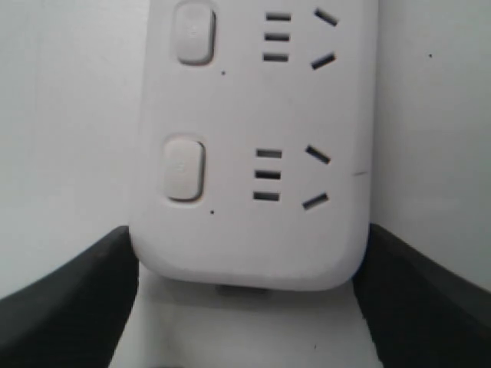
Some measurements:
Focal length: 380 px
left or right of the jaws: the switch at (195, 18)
left
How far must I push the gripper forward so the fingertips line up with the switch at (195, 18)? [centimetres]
2.6 centimetres
